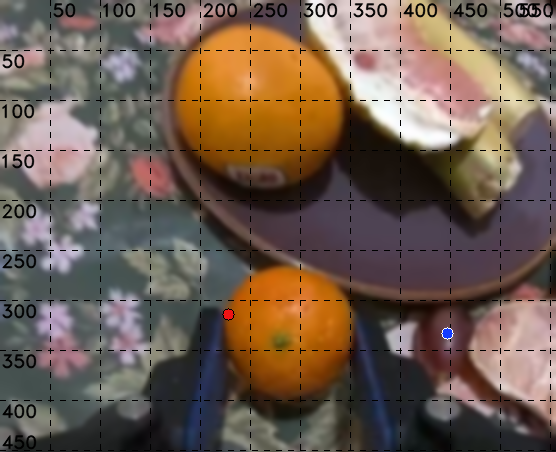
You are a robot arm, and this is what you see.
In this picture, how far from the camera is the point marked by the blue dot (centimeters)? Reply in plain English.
The scene depth at the point marked by the blue dot is 13.9 cm.
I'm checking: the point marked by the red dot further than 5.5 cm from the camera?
yes
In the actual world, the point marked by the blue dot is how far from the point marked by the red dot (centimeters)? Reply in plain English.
Between the point marked by the blue dot and the point marked by the red dot, the distance is 7.3 cm.
